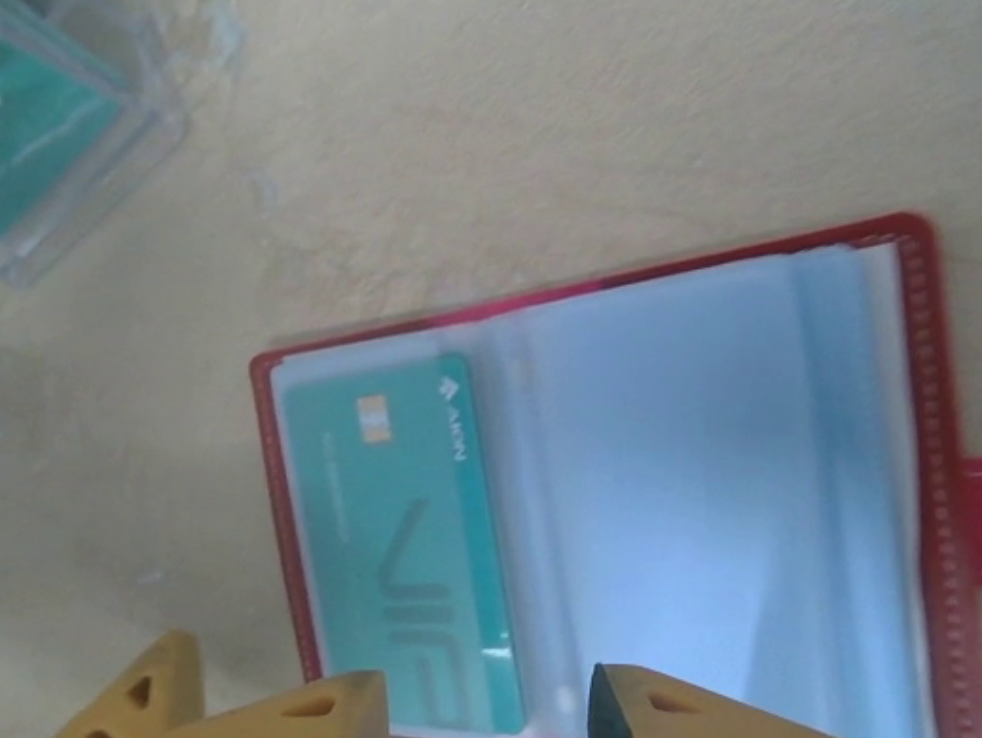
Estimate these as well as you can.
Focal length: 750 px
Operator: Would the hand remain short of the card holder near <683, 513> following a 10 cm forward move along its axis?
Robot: nope
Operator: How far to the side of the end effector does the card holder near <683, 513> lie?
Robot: Roughly 1.4 in to the right.
